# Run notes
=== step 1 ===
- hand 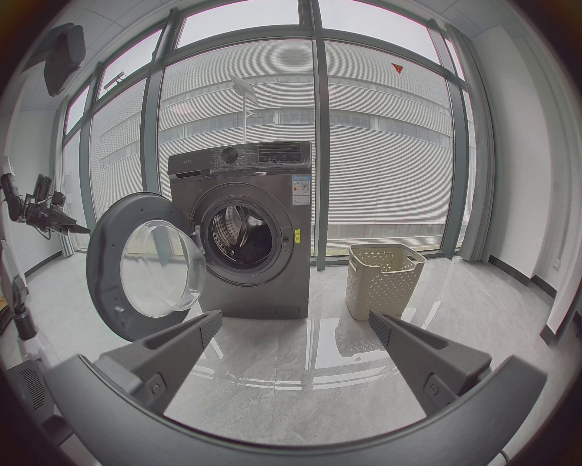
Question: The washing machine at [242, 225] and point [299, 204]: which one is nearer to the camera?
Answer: point [299, 204]

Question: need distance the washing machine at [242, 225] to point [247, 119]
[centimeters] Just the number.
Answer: 92.7

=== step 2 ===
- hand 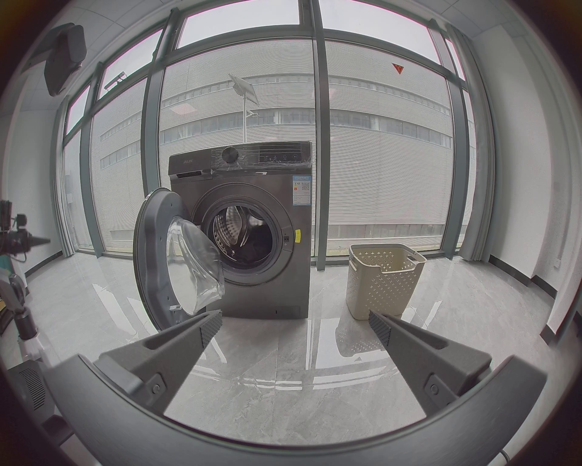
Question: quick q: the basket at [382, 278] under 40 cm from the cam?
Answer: no

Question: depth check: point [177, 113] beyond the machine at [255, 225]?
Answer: yes

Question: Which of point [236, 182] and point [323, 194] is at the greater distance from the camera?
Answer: point [323, 194]

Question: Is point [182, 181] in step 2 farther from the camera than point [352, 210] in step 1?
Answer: no

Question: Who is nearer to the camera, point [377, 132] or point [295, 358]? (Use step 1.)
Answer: point [295, 358]

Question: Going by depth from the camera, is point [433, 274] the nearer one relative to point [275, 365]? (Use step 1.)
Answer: no

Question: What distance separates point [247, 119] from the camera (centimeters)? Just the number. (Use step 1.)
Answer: 103.2

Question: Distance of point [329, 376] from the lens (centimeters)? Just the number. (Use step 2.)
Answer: 47.7

